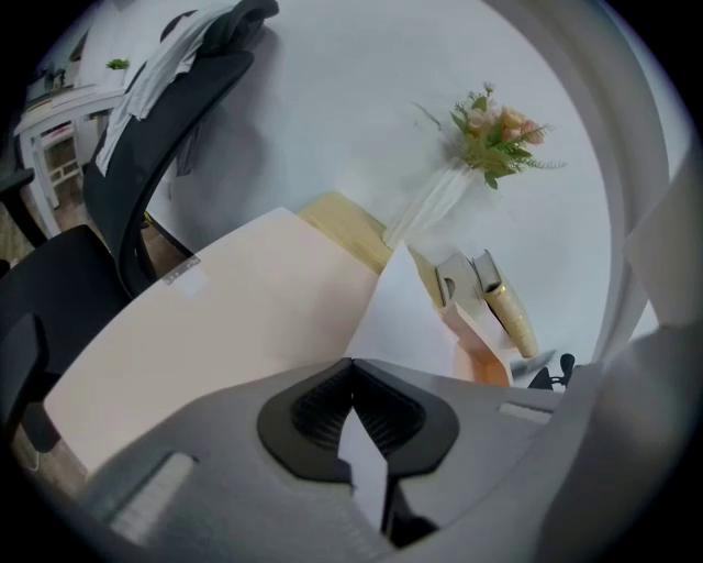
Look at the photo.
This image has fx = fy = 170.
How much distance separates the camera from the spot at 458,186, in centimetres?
About 23.2 centimetres
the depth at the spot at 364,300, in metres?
About 0.208 metres
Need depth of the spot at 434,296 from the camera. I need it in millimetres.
About 344 millimetres
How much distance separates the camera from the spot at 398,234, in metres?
About 0.316 metres
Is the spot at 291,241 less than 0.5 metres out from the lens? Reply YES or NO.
YES
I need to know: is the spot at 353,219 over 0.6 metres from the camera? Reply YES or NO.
NO
